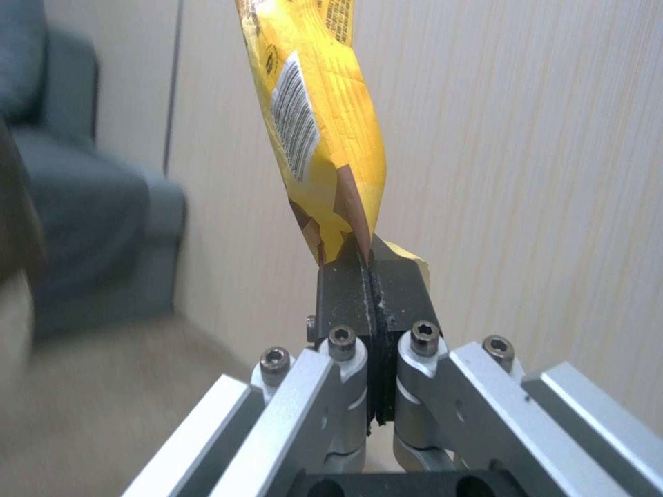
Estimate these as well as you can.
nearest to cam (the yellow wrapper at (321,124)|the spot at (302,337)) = the yellow wrapper at (321,124)
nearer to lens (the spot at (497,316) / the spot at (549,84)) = the spot at (549,84)
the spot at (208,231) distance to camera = 33 in
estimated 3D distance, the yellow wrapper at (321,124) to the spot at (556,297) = 17 in
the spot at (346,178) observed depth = 5 in
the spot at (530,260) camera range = 17 in
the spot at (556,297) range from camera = 17 in
